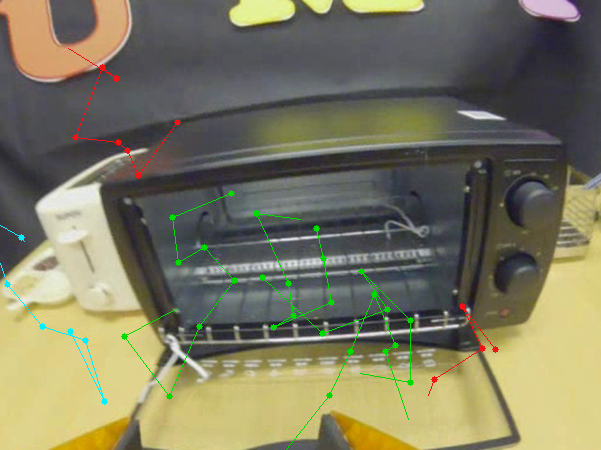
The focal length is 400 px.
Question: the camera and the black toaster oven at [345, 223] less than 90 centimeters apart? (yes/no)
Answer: yes

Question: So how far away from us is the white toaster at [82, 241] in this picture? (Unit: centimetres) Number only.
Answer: 36.2

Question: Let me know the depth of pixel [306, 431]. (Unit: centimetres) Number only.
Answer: 24.3

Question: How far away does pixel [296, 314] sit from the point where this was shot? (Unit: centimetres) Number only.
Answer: 31.9

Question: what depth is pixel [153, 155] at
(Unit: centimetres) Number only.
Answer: 30.5

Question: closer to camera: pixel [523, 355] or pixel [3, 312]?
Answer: pixel [523, 355]

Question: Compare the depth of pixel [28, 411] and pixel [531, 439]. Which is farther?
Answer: pixel [28, 411]

